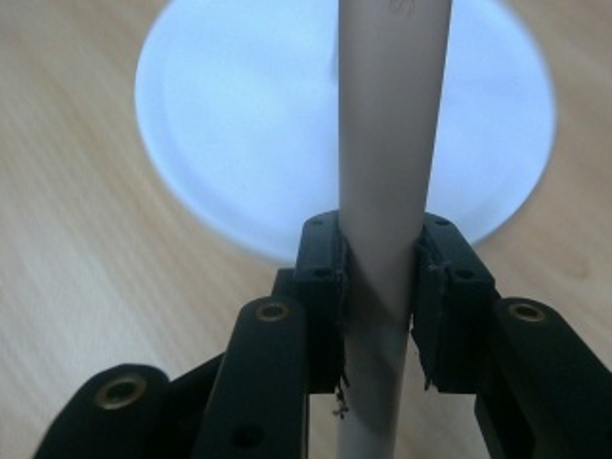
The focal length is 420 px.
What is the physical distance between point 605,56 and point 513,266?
0.15 metres

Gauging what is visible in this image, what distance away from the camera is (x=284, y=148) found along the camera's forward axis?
194 millimetres

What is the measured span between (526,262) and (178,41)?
202 mm

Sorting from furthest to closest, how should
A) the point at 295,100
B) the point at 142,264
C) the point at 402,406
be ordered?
the point at 295,100 > the point at 142,264 > the point at 402,406

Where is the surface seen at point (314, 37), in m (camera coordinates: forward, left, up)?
(0.221, -0.005, 0.102)

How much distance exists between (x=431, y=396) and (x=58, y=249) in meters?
0.17

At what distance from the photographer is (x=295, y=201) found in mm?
183

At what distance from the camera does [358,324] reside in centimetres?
9.3

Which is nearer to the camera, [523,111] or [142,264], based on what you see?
[142,264]

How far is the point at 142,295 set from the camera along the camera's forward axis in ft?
0.58

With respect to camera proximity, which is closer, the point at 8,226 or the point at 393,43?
the point at 393,43

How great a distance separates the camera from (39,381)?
0.16 m

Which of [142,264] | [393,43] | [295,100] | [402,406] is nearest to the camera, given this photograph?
[393,43]

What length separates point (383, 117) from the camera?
70 millimetres

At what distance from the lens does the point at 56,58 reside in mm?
228

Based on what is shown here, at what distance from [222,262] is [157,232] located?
3.3cm

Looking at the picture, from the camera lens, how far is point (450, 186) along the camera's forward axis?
0.19 metres

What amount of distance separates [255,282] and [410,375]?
74 mm

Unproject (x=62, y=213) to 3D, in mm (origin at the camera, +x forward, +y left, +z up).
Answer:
(191, 107, 7)

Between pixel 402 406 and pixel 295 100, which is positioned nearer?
pixel 402 406

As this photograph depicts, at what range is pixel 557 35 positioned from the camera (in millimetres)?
237

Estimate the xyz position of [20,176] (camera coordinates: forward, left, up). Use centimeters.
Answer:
(19.8, 13.0, 2.4)

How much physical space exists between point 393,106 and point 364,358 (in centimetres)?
5.7
